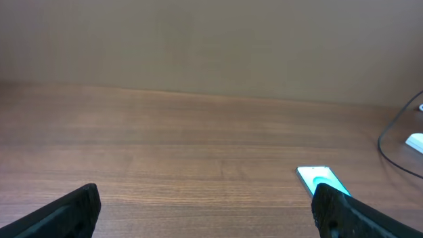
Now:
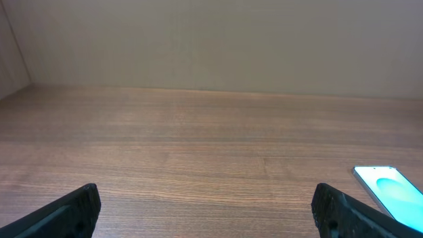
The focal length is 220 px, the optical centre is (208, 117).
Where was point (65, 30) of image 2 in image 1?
[18, 22]
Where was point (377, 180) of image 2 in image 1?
[314, 179]
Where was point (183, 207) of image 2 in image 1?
[145, 209]
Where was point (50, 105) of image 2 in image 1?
[1, 104]
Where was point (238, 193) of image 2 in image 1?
[196, 194]
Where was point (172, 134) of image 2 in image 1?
[136, 137]
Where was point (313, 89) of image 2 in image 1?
[270, 93]
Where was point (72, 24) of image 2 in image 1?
[27, 17]
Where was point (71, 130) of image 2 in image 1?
[28, 133]
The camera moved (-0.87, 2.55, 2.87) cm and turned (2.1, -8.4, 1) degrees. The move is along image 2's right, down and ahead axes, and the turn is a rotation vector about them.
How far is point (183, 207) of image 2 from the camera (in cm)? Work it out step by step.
Same point in image 1: (145, 209)
Lens distortion: small
With the camera's turn undone = (145, 209) rotated by (-2.1, 8.4, -1) degrees = (180, 216)
Shift in y = 216 - 207 = 9 px, too small to triangulate
Estimated depth ≈ 28.9 cm
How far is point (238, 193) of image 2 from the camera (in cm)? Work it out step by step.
Same point in image 1: (196, 194)
Lens distortion: small
With the camera's turn undone = (196, 194) rotated by (-2.1, 8.4, -1) degrees = (230, 203)
Shift in y = 203 - 193 = 10 px
Pixels from centre = 203 - 117 = 86 px
Depth = (focal length × move down - pixels from centre × move ahead) / shift = (220 × 2.55 - 86 × 2.87) / 10 = (561 - 246.82) / 10 = 314.18 / 10 = 31.4 cm
